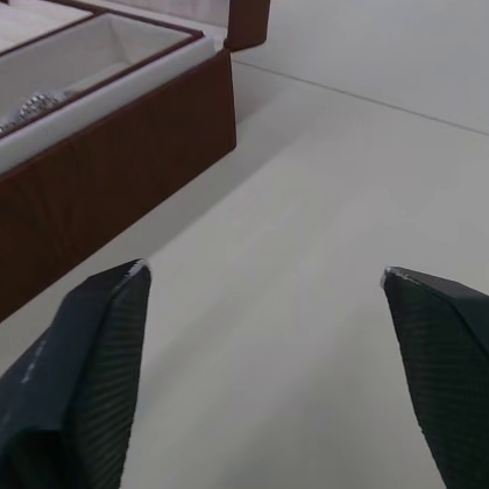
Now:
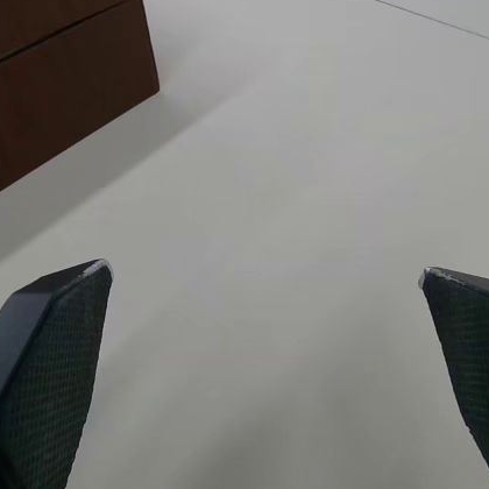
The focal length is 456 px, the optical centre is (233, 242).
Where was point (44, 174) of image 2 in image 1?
hidden
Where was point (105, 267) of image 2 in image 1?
on the gripper
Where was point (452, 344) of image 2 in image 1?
on the gripper
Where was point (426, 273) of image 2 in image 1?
on the gripper
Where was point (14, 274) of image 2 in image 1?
out of view
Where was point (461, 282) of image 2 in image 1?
on the gripper
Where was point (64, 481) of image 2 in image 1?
on the gripper
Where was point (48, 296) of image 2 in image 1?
on the gripper
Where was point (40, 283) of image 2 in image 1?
on the gripper
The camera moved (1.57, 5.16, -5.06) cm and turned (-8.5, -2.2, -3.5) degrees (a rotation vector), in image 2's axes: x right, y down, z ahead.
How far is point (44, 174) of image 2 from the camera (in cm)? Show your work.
In image 1: hidden, so can't triangulate
Depth by eye ≈ 21.1 cm
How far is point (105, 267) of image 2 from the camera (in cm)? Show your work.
In image 1: it moves with the camera, so can't triangulate
Depth by eye ≈ 9.7 cm
